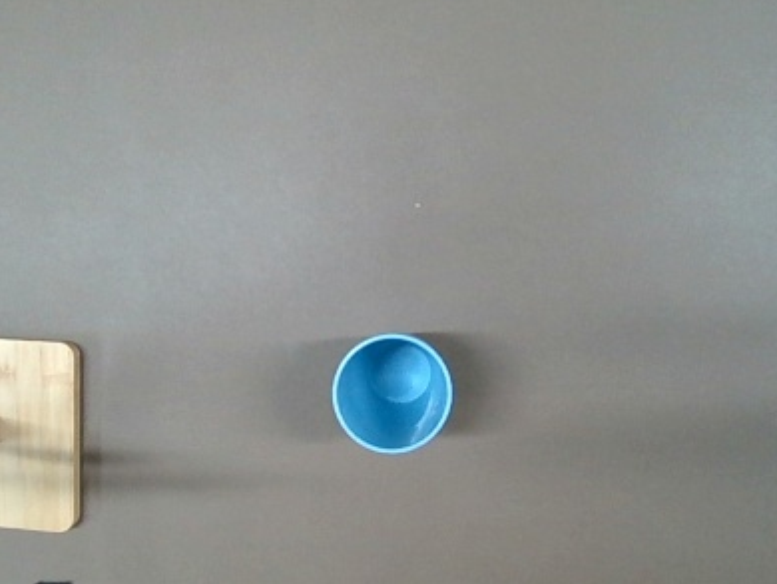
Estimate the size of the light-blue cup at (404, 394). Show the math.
Actual size ≈ 8.6 cm
Edge pixels: (333, 394), (451, 394)
Size in pixels = 451 − 333 = 118 px
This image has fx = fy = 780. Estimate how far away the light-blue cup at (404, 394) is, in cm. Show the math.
Depth = focal length × actual size ÷ size in pixels = 780 × 8.6 ÷ 118 = 56.8 cm
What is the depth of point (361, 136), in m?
0.597
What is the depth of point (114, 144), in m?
0.618
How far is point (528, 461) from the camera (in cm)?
60.7
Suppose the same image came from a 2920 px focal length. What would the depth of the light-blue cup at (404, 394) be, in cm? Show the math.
Depth = focal length × actual size ÷ size in pixels = 2920 × 8.6 ÷ 118 = 212.8 cm
